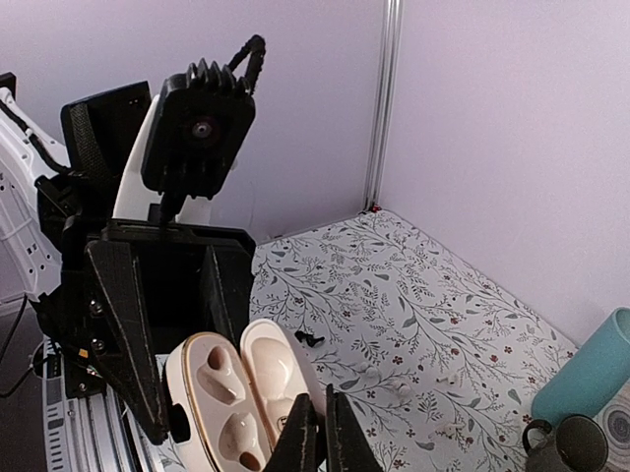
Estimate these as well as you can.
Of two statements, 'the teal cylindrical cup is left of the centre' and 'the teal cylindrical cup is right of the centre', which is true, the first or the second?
The second
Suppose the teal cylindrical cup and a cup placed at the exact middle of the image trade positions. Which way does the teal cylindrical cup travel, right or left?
Left
